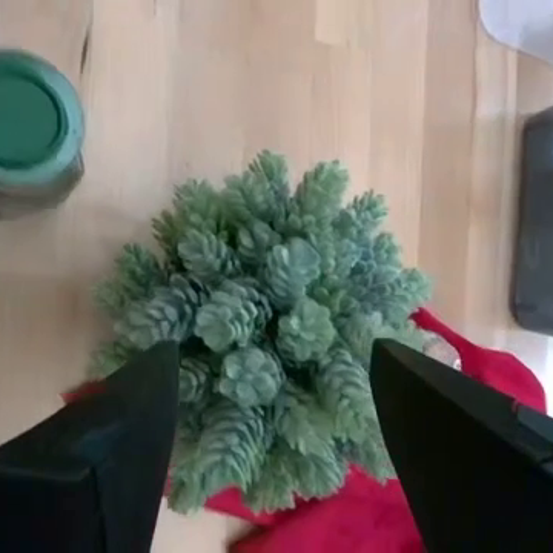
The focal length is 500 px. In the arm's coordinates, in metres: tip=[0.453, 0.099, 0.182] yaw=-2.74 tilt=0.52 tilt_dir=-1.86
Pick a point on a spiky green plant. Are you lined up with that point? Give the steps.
Spiky green plant: pixel (278, 284)
Going straight down, the gripper lands at: (205, 341)
Gap right in the image ≈ 0.026 m
Gap up in the image ≈ 0.018 m
Image right, in the arm's axes = (cos(yaw), sin(yaw)) = (cos(-2.74), sin(-2.74)) = (-0.920, -0.391)
Image up, in the arm's axes = (-sin(yaw), cos(yaw)) = (0.391, -0.920)
Move = gap right × image right + gap up × image up = 0.026 × (-0.920, -0.391) + 0.018 × (0.391, -0.920) = (-0.017, -0.027) m
Goal = tip + move = (0.453, 0.099) + (-0.017, -0.027) = (0.436, 0.072) m
Distance to move = √((-0.017)² + (-0.027)²) = 0.032 m
Lined up (within 0.02 m)? 0.032 ≥ 0.02, so no
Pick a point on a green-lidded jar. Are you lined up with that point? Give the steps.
Green-lidded jar: pixel (11, 122)
Going straight down, the gripper lands at: (205, 341)
Gap right in the image ≈ -0.059 m
Gap up in the image ≈ 0.071 m
Image right, in the arm's axes = (cos(yaw), sin(yaw)) = (cos(-2.74), sin(-2.74)) = (-0.920, -0.391)
Image up, in the arm's axes = (-sin(yaw), cos(yaw)) = (0.391, -0.920)
Move = gap right × image right + gap up × image up = -0.059 × (-0.920, -0.391) + 0.071 × (0.391, -0.920) = (0.082, -0.042) m
Goal = tip + move = (0.453, 0.099) + (0.082, -0.042) = (0.535, 0.057) m
Distance to move = √(0.082² + (-0.042)²) = 0.092 m
Lined up (within 0.02 m)? 0.092 ≥ 0.02, so no
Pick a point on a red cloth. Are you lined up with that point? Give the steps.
Red cloth: pixel (360, 521)
Going straight down, the gripper lands at: (205, 341)
Gap right in the image ≈ 0.142 m
Gap up in the image ≈ -0.131 m
Image right, in the arm's axes = (cos(yaw), sin(yaw)) = (cos(-2.74), sin(-2.74)) = (-0.920, -0.391)
Image up, in the arm's axes = (-sin(yaw), cos(yaw)) = (0.391, -0.920)
Move = gap right × image right + gap up × image up = 0.142 × (-0.920, -0.391) + (-0.131) × (0.391, -0.920) = (-0.182, 0.065) m
Goal = tip + move = (0.453, 0.099) + (-0.182, 0.065) = (0.271, 0.164) m
Distance to move = √((-0.182)² + 0.065²) = 0.193 m
Lined up (within 0.02 m)? 0.193 ≥ 0.02, so no
